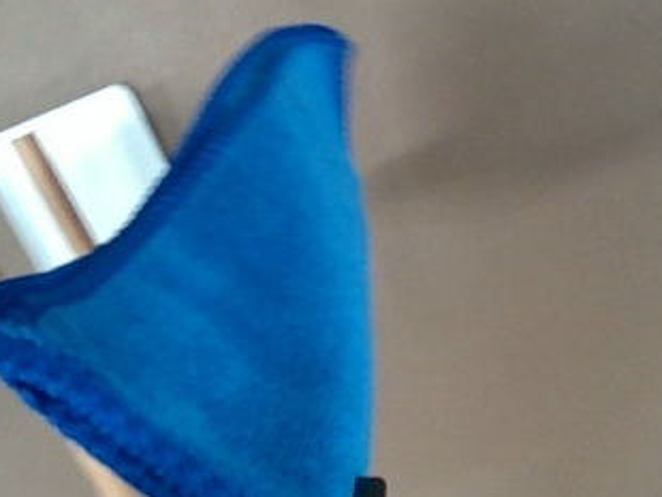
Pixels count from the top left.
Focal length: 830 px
Of the towel near 238,346 and the spot at pixel 637,446, nearest the camera position is the towel near 238,346.
The estimated distance from the spot at pixel 639,105 to the towel near 238,346 is 40.9cm.
Comparing how far the spot at pixel 475,201 and the spot at pixel 306,274 are from the camera, the nearer is the spot at pixel 306,274.
Looking through the camera, the spot at pixel 353,472 is about 18.2cm away.
Of the spot at pixel 650,284 and the spot at pixel 351,495, the one with the larger depth is the spot at pixel 650,284.
The distance from the camera to the spot at pixel 639,105 is 51.5cm.
The spot at pixel 475,201 lies at a distance from the spot at pixel 353,472 of about 37.8cm.
